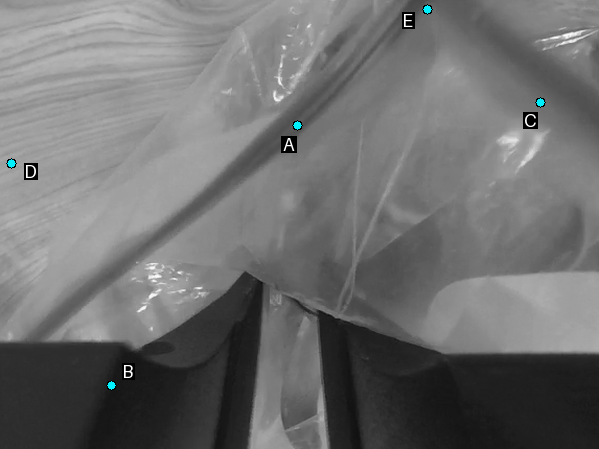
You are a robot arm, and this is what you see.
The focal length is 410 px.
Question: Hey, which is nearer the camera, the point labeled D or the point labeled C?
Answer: The point labeled D

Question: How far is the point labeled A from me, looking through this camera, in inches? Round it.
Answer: 7 inches

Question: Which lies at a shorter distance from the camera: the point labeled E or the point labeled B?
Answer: The point labeled B

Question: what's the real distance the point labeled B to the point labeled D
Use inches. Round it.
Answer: 6 inches

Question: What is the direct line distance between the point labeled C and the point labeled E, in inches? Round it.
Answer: 3 inches

